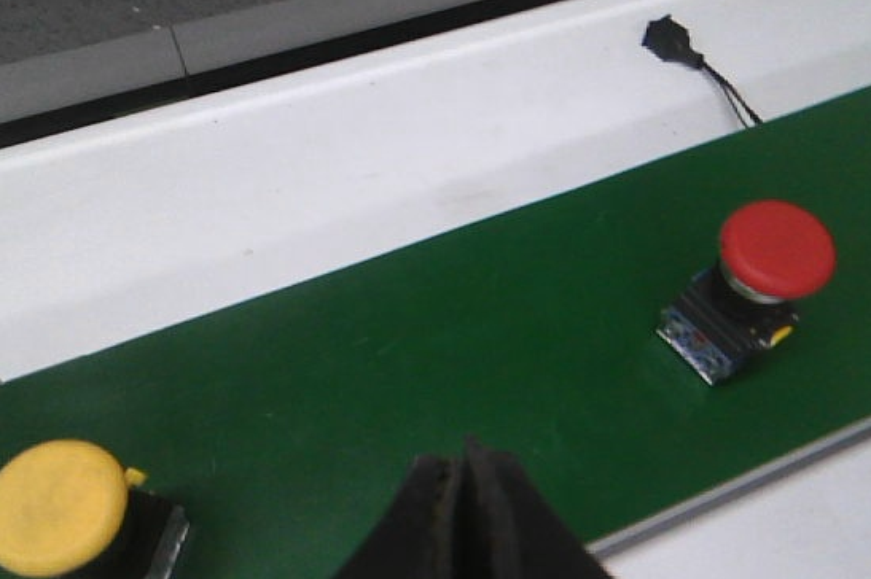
To drag the red mushroom-capped push button at column 777, row 250 across to the yellow-capped button at column 51, row 514, does it go up or down in the image? Down
Is the red mushroom-capped push button at column 777, row 250 more than 5 centimeters wide? No
Horizontal position check: is the yellow-capped button at column 51, row 514 right or left of the red mushroom-capped push button at column 777, row 250 in the image? Left
